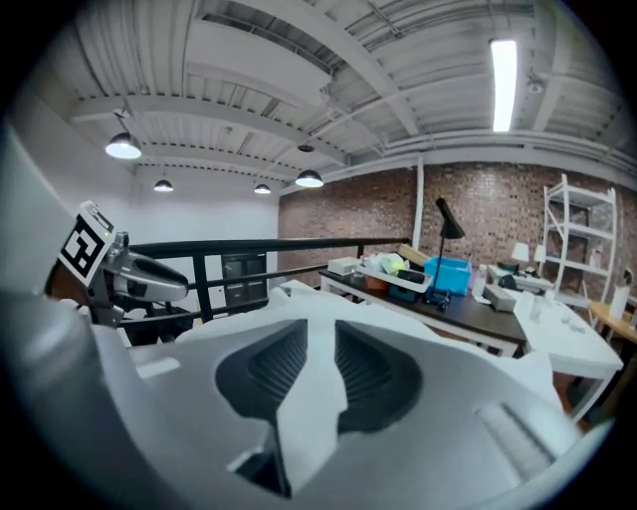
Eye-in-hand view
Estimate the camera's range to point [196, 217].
around 445 centimeters

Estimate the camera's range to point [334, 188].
around 398 centimeters

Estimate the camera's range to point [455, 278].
around 69 centimeters

